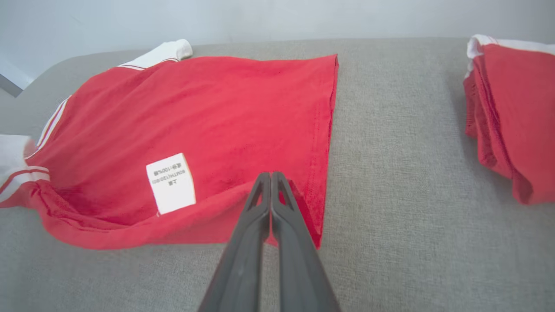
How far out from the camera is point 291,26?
0.47m

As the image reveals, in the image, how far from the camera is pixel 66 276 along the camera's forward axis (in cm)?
20.5

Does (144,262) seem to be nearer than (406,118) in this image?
Yes

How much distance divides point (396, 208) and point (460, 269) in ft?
0.20

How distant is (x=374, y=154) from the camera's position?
0.21m

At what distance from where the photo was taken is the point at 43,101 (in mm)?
376

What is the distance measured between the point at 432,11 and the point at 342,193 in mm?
445

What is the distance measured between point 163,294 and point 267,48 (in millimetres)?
362

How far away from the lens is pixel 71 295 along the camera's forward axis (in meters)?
0.20

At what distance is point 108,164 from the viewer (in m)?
0.26

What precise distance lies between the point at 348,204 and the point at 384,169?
5.0 cm

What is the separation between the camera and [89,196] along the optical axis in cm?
24.2

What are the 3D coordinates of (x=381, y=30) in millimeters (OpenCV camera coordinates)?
(218, -297, 437)

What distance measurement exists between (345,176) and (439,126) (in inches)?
4.51

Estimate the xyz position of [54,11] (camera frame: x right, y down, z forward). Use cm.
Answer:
(-62.3, -44.8, 54.3)

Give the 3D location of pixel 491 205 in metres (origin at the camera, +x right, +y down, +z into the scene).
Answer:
(0.180, 0.028, 0.171)

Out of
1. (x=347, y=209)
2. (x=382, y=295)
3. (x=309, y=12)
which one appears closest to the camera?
(x=382, y=295)

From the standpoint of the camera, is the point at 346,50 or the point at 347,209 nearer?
the point at 347,209

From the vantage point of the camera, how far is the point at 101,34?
58.5 centimetres

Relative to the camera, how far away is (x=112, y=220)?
0.726ft

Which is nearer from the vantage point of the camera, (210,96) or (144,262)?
(144,262)

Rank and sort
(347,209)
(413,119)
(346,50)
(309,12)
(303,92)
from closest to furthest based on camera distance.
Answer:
1. (347,209)
2. (413,119)
3. (303,92)
4. (346,50)
5. (309,12)

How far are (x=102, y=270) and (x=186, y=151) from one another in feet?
0.47
